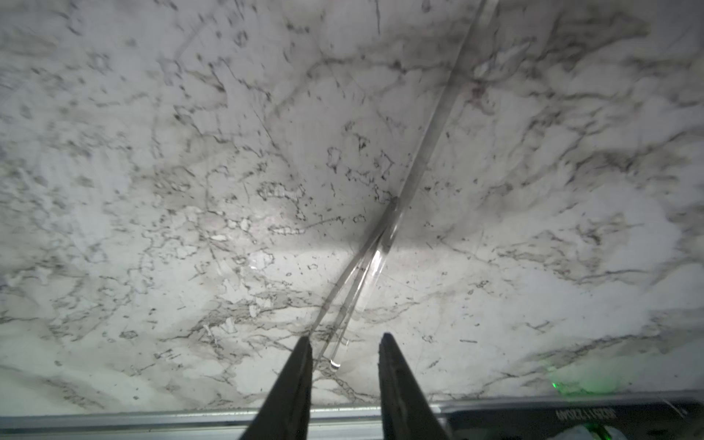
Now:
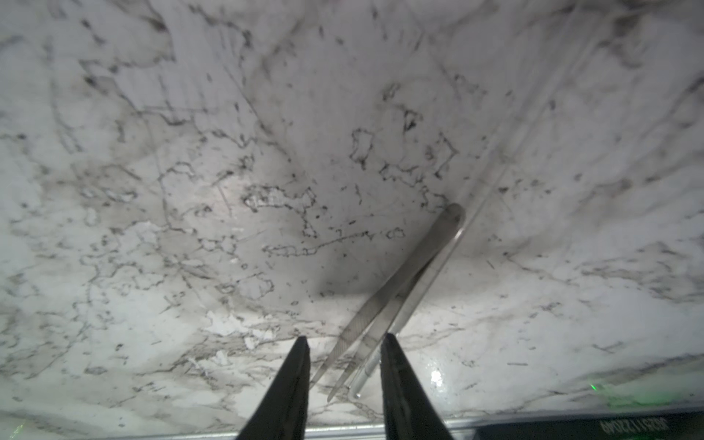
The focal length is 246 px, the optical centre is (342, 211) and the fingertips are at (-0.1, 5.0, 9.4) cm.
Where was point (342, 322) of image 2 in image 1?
[324, 293]
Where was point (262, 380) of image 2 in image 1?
[259, 349]
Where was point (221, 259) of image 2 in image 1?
[239, 236]
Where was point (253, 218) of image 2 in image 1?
[263, 205]
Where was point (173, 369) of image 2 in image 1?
[189, 336]
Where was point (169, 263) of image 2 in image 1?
[203, 238]
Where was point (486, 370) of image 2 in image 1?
[444, 346]
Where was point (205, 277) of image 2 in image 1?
[226, 249]
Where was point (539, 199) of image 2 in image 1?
[453, 196]
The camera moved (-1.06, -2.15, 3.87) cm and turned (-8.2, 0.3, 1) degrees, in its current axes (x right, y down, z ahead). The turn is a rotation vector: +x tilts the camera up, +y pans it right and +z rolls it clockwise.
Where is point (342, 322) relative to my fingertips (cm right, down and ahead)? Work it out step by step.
In image 1: (324, 293)
Lens distortion: small
With the camera's turn undone = (324, 293) rotated by (8.2, -0.3, -1) degrees = (324, 256)
Disparity in y = 256 - 322 = -66 px
Pixels from centre = 256 - 211 = 45 px
Depth = (focal length · move down - pixels from centre · move ahead) / disparity = (246 · (-2.15) - 45 · 3.87) / (-66) = (-528.9 - 174.15) / (-66) = -703.05 / (-66) = 10.7 cm
Right of the camera ≈ 0.0 cm
Down from the camera ≈ 4.5 cm
From the fingertips = (right, down, depth) - fingertips = (0.0, 4.5, 10.7) - (-0.1, 5.0, 9.4) = (0.1, -0.5, 1.3) cm
Would closing now pinch that exact spot? maybe
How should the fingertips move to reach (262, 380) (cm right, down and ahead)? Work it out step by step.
In image 1: (259, 349)
Lens distortion: small
With the camera's turn undone = (259, 349) rotated by (8.2, -0.3, -1) degrees = (265, 307)
Disparity in y = 307 - 380 = -73 px
Pixels from centre = 307 - 211 = 96 px
Depth = (focal length · move down - pixels from centre · move ahead) / disparity = (246 · (-2.15) - 96 · 3.87) / (-73) = (-528.9 - 371.52) / (-73) = -900.42 / (-73) = 12.3 cm
Right of the camera ≈ -4.0 cm
Down from the camera ≈ 7.9 cm
From the fingertips = (right, down, depth) - fingertips = (-4.0, 7.9, 12.3) - (-0.1, 5.0, 9.4) = (-3.9, 2.9, 2.9) cm
Would closing now pinch that exact spot? no
